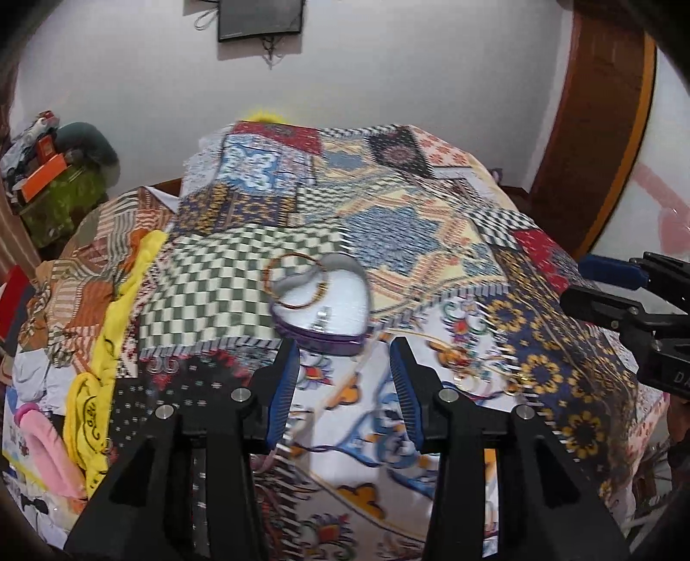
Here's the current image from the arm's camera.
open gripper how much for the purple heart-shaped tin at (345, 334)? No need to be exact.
I'd put it at 9cm.

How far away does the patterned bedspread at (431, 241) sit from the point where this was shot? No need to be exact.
About 31cm from the camera.

